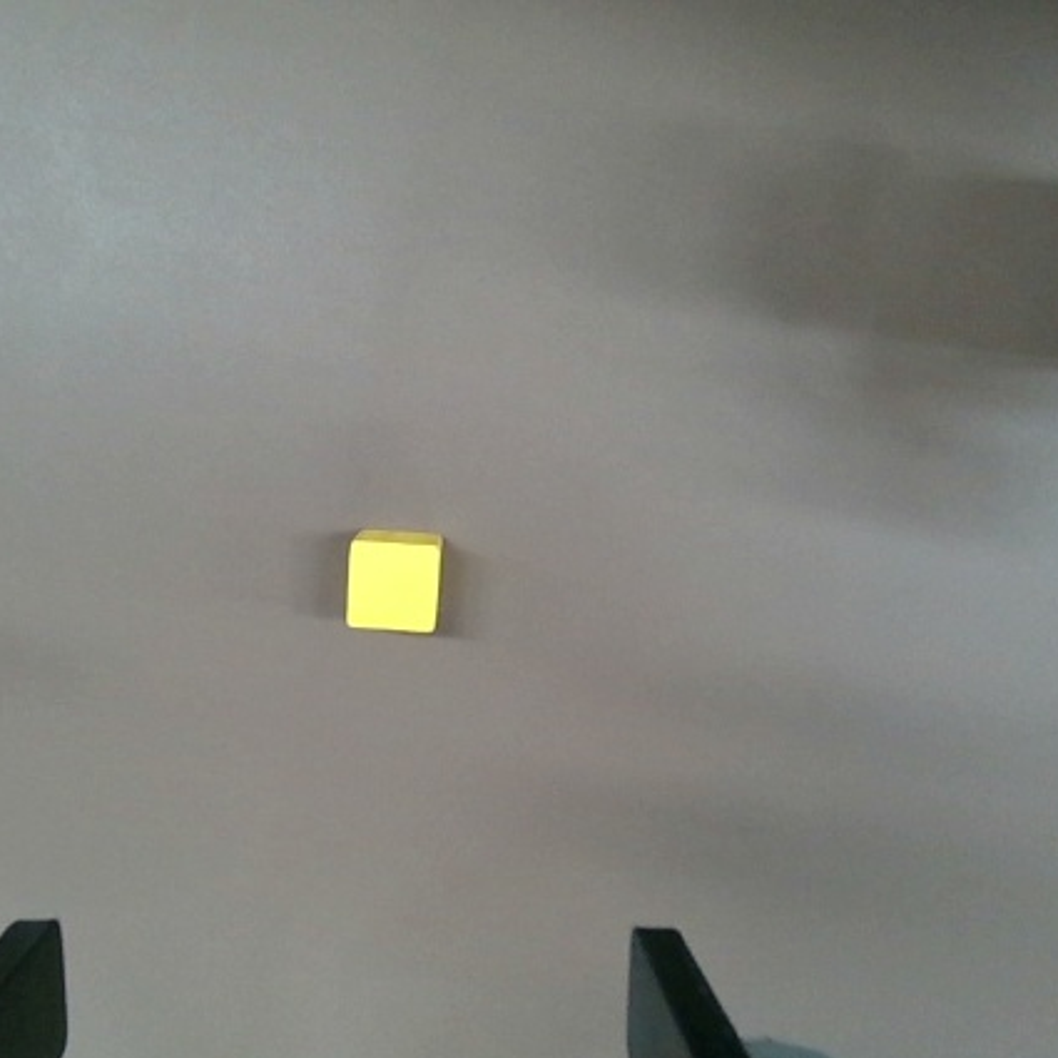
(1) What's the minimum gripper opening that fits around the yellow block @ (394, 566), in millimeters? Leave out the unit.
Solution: 49
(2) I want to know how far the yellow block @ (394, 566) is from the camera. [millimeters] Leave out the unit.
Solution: 530
